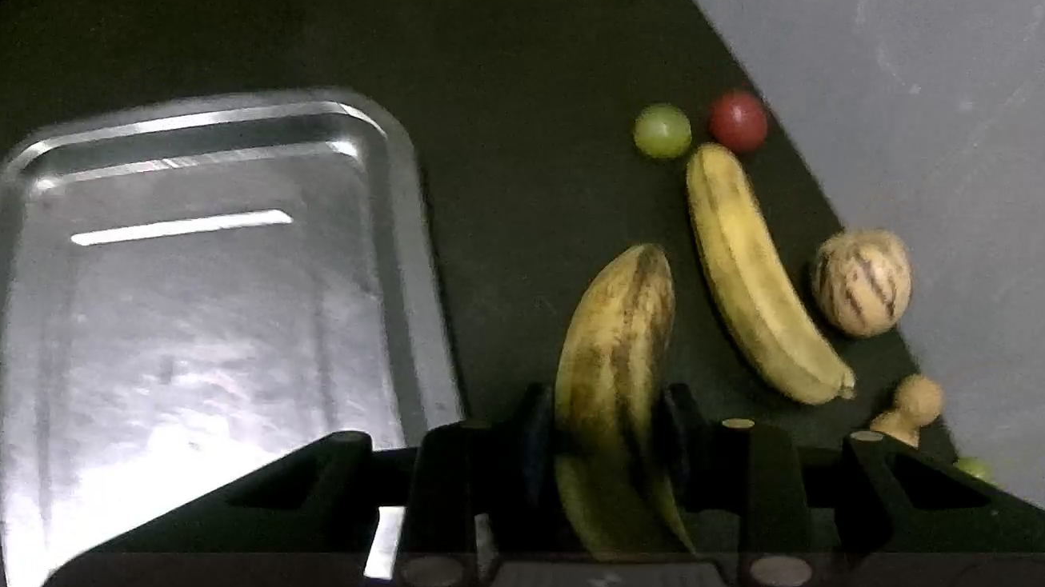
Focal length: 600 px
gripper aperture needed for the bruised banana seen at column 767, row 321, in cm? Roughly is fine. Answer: About 3cm across.
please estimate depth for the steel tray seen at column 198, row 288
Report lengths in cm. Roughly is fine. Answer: I'd say 19cm.
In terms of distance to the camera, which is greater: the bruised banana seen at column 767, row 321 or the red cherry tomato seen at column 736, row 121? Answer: The more distant is the red cherry tomato.
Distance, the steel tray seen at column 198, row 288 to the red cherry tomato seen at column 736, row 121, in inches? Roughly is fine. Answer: Roughly 10in.
